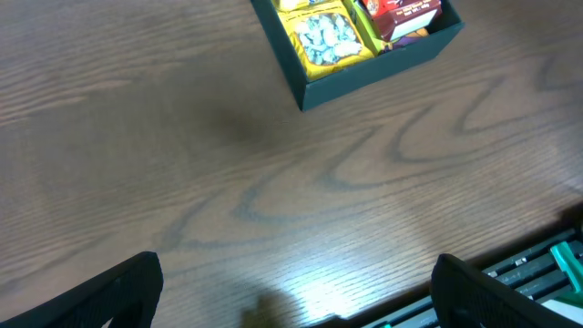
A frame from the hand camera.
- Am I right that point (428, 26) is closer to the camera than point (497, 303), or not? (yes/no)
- no
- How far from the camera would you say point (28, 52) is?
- 396 mm.
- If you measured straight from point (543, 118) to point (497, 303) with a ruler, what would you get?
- ~452 mm
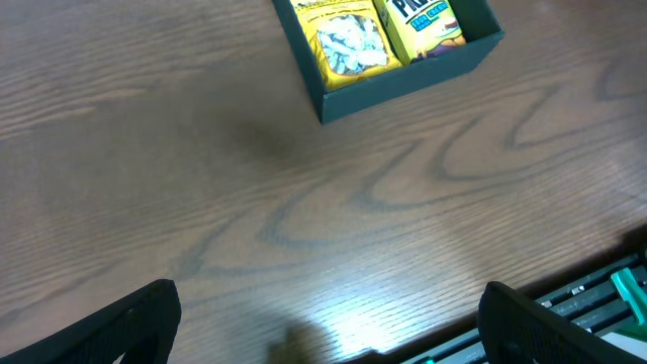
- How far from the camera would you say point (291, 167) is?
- 378 mm.
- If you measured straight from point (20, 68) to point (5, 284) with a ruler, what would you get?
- ~253 mm
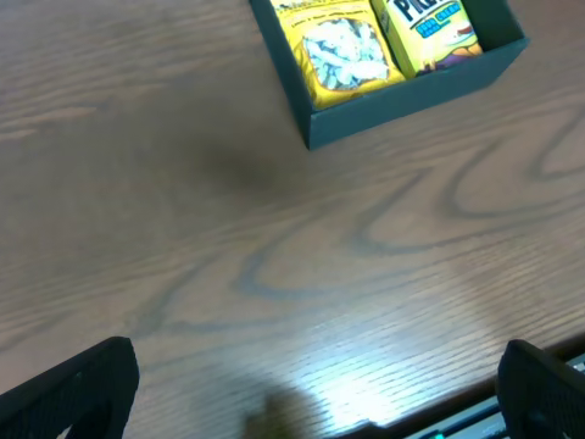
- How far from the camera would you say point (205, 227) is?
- 378 mm.
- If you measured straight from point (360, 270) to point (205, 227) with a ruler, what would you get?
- ~150 mm
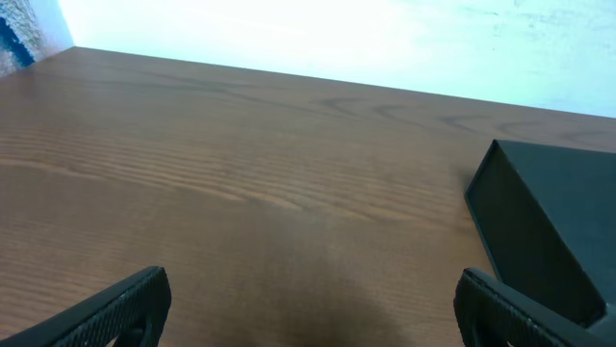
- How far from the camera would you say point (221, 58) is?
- 620 mm.
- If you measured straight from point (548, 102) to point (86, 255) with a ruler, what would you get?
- ~761 mm
